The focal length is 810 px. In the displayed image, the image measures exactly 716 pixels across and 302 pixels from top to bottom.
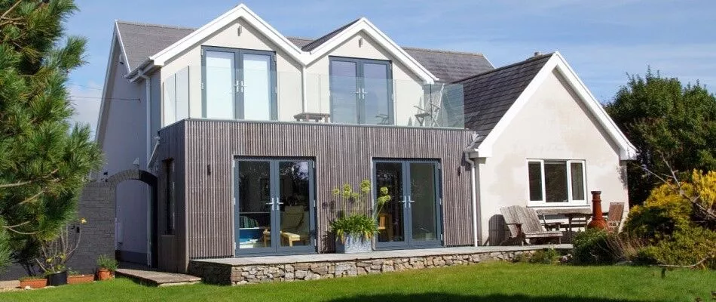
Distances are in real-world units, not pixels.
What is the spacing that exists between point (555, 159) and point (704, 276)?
8.70 m

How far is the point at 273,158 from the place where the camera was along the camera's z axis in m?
17.7

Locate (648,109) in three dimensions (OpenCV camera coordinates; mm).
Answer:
(9058, -1304, 25297)

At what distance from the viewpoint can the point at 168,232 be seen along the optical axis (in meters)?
18.0

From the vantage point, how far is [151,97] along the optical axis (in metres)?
20.0

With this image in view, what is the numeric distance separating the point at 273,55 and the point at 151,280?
724cm

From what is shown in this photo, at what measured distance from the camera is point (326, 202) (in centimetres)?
1811

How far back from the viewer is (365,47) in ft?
71.8

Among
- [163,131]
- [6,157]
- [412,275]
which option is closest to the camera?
[6,157]

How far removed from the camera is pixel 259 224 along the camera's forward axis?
688 inches

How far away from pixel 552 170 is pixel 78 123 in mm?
14647

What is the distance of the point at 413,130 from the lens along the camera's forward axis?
19.4m

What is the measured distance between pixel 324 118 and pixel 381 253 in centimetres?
366

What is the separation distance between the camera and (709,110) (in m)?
25.0

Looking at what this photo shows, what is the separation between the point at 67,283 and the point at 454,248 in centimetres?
860

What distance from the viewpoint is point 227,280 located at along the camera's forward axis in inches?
587

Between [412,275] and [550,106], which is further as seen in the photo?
[550,106]

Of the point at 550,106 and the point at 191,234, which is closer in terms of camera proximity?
the point at 191,234

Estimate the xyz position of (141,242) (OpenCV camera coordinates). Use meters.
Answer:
(-5.49, 2.32, 20.56)

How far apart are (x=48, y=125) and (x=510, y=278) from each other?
26.0 feet

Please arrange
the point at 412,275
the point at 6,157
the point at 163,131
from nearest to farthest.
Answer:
the point at 6,157 → the point at 412,275 → the point at 163,131

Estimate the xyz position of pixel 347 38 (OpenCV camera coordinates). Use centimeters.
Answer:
(-27, -298, 2148)

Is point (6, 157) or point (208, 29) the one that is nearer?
point (6, 157)
